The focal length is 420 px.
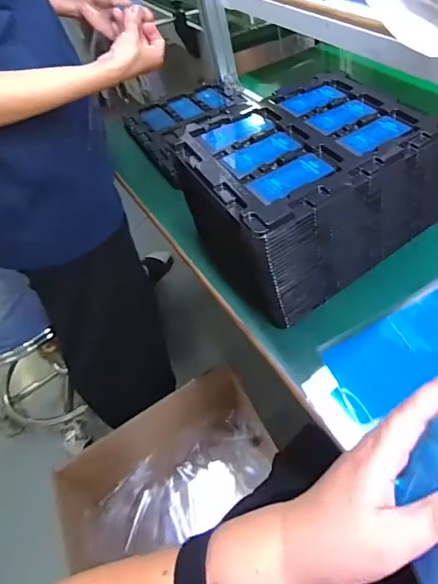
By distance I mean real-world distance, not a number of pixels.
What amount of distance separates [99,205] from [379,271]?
0.439 meters

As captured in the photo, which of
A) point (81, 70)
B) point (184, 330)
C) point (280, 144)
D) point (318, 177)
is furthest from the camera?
point (184, 330)

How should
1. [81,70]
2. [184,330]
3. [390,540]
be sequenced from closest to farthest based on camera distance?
[390,540]
[81,70]
[184,330]

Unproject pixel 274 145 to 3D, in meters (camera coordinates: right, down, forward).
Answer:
(0.066, -0.176, 0.462)

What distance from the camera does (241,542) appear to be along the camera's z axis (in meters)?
0.315

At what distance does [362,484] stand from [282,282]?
0.724 ft

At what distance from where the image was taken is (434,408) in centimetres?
27.5

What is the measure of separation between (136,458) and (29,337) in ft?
1.170

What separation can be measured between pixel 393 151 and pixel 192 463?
956 millimetres

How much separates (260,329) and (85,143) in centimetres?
37.9

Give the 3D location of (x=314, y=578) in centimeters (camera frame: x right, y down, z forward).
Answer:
(6.2, 15.4, 28.6)

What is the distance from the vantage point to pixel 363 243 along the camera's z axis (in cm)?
48.8

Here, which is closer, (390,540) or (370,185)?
(390,540)

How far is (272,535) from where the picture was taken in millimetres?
306

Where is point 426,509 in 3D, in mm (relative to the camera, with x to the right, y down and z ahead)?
(124, 119, 264)

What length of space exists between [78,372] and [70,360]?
0.027 meters

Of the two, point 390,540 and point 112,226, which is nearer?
point 390,540

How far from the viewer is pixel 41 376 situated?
4.428 feet

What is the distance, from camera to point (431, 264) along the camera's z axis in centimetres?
50.5

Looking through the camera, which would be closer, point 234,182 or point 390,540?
point 390,540

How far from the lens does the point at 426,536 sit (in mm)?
261

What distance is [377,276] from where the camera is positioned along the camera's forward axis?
52.7 centimetres

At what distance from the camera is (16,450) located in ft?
4.510
